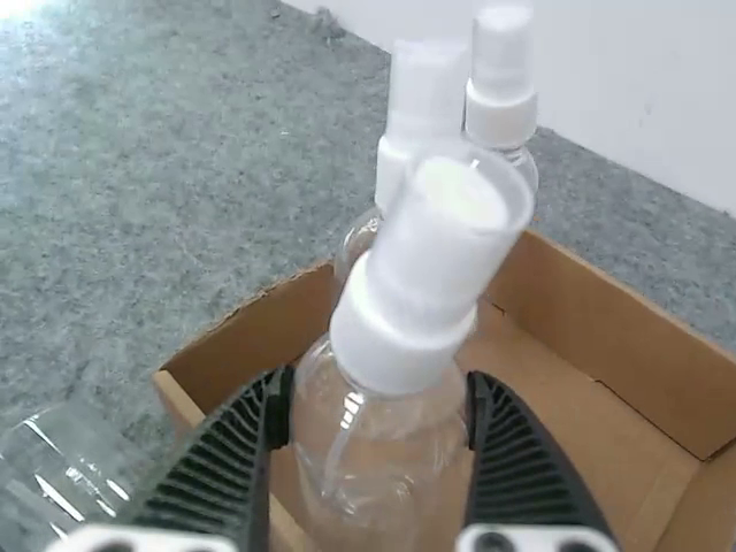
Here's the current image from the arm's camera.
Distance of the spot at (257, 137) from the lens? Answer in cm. 39.9 cm
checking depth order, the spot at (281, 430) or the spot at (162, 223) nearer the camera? the spot at (281, 430)
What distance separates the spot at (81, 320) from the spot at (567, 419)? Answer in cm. 26.9 cm
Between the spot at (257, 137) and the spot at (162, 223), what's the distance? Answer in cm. 10.9 cm
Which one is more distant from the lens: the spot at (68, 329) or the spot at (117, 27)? the spot at (117, 27)
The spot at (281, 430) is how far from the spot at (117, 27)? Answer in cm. 50.0 cm
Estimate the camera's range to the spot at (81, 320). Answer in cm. 28.5 cm
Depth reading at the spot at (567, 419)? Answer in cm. 27.8 cm
